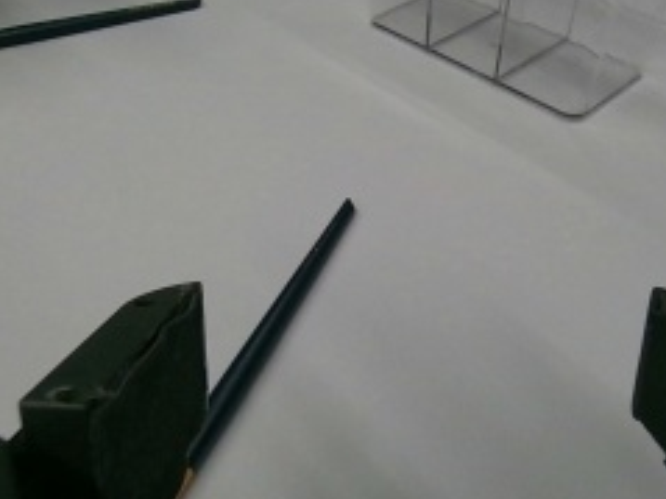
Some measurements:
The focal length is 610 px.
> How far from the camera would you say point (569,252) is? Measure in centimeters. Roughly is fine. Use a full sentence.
The camera sees point (569,252) at a depth of 20 cm.
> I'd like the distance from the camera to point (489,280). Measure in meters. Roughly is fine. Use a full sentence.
The distance between the lens and point (489,280) is 0.19 m.
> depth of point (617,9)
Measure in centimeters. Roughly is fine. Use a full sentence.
The camera sees point (617,9) at a depth of 22 cm.
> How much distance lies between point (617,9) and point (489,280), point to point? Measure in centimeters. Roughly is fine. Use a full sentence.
The vector from point (617,9) to point (489,280) has a length of 11 cm.
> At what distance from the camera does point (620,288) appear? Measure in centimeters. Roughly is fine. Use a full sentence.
The z-distance from the camera to point (620,288) is 19 cm.
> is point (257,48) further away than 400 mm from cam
no
